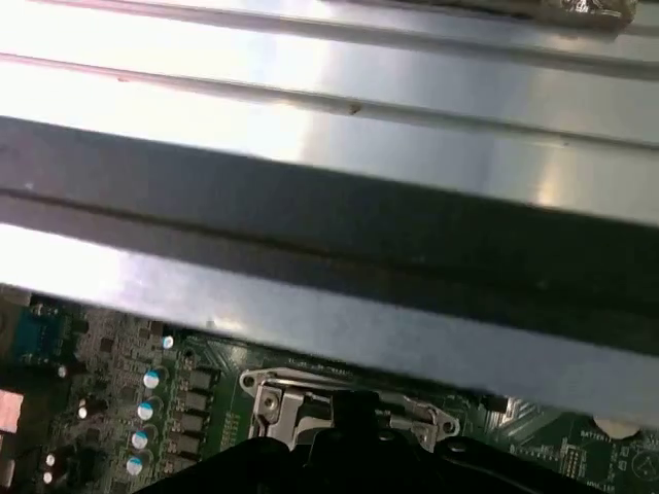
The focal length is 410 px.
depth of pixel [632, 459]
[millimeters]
177 mm
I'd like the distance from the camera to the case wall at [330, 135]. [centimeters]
22.2 cm
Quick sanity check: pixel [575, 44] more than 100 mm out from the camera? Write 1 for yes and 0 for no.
1
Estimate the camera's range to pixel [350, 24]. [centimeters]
22.1 cm
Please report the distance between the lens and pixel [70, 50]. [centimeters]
22.8 cm
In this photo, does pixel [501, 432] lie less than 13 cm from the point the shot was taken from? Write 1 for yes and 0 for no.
0
